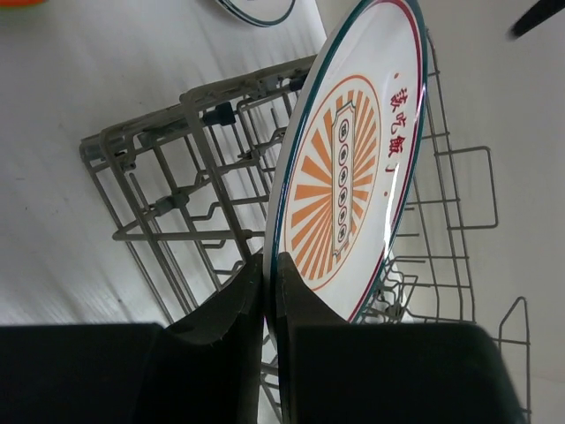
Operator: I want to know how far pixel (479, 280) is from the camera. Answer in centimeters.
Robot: 67.4 centimeters
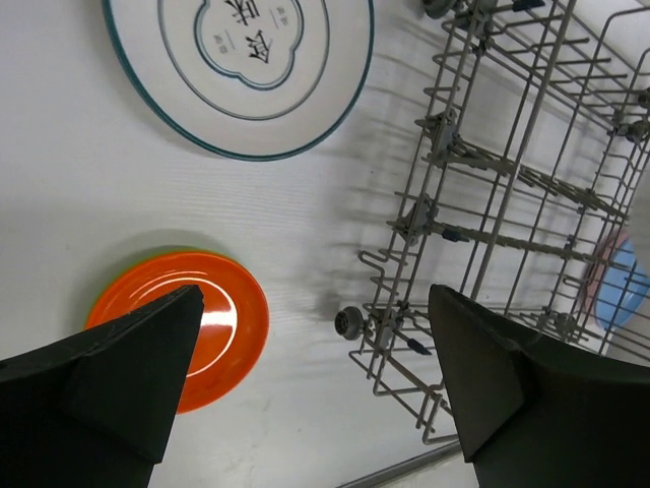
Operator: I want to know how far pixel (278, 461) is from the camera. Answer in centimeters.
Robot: 46.7 centimeters
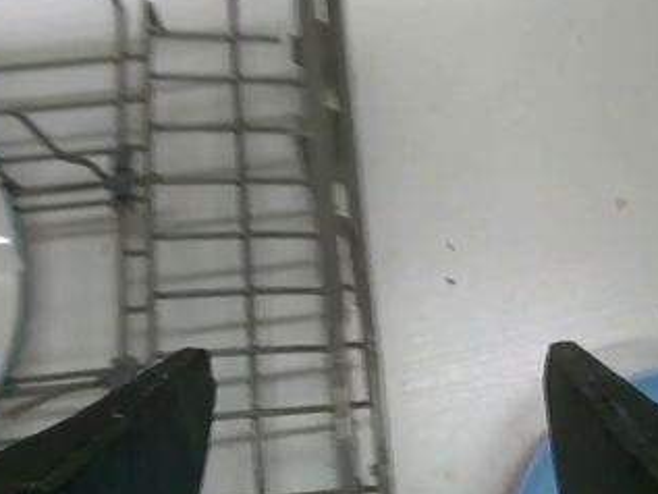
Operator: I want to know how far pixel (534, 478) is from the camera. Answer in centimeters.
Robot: 37.5 centimeters
